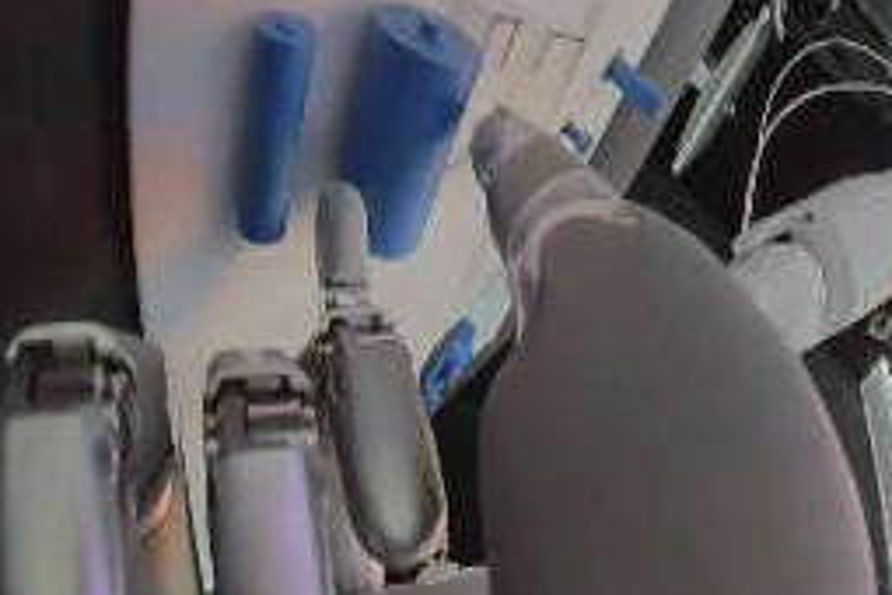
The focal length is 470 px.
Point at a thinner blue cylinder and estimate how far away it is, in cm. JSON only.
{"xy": [271, 120], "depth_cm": 10.1}
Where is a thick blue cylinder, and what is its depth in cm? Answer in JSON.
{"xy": [414, 113], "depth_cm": 12.3}
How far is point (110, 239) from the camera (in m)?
0.099
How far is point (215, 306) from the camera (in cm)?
14.1
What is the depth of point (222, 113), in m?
0.105
